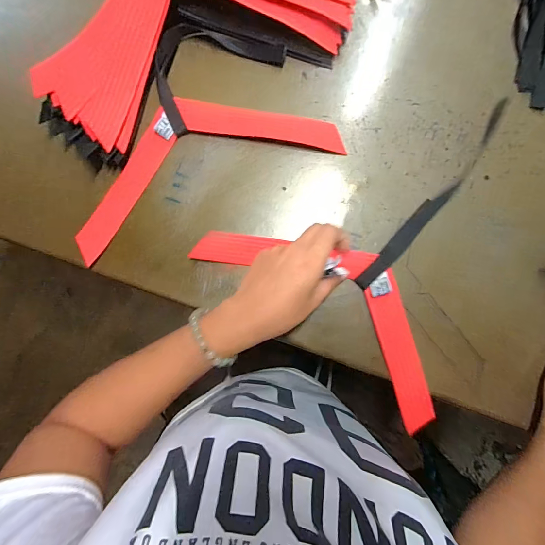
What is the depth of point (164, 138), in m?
0.352
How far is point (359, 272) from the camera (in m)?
0.339
